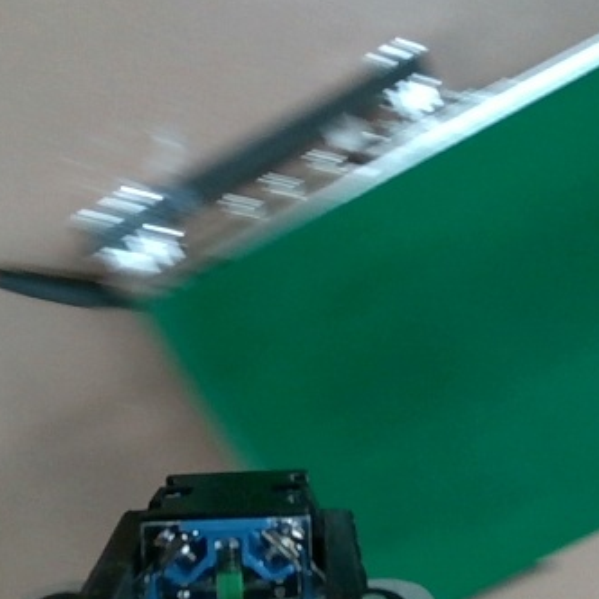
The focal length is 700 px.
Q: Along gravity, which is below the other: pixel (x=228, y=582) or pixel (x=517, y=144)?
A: pixel (x=517, y=144)
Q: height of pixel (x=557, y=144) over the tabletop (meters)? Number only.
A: 0.068
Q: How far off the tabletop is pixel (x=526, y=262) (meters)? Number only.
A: 0.068
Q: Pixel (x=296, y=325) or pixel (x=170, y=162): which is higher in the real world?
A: pixel (x=296, y=325)
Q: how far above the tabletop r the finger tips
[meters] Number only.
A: 0.133
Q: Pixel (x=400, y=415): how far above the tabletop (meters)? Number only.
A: 0.067
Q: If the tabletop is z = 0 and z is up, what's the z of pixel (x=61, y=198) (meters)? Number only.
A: 0.000
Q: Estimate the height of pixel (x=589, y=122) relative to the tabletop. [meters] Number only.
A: 0.068
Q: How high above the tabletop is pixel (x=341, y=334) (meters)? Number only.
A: 0.067
